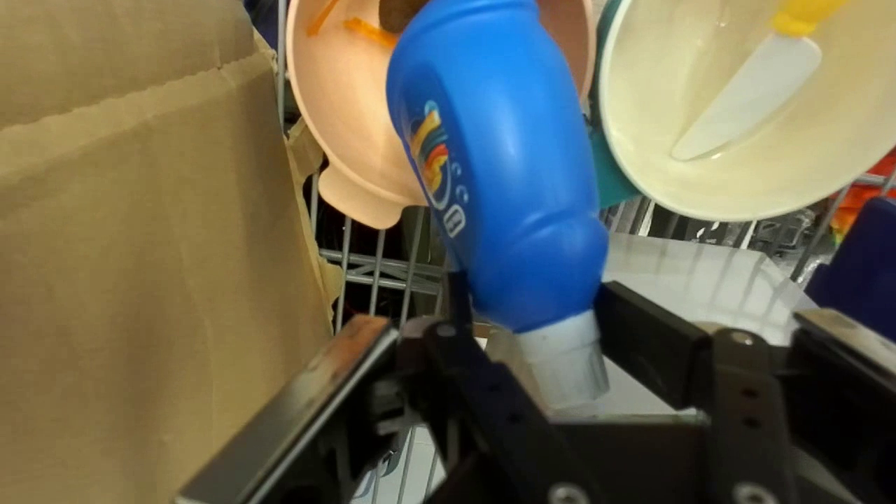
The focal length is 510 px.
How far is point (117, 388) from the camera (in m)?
0.155
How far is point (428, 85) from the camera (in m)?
0.153
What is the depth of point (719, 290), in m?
0.251
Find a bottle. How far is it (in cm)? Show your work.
Location: (504, 154)
Edge pixels: (440, 232), (593, 167)
Size in pixels = √((593 − 440)² + (232 − 167)²) = 166 px
Real size ≈ 5.1 cm
Distance from the camera = focal length × real size ÷ size in pixels = 510 × 5.1 ÷ 166 = 15.7 cm
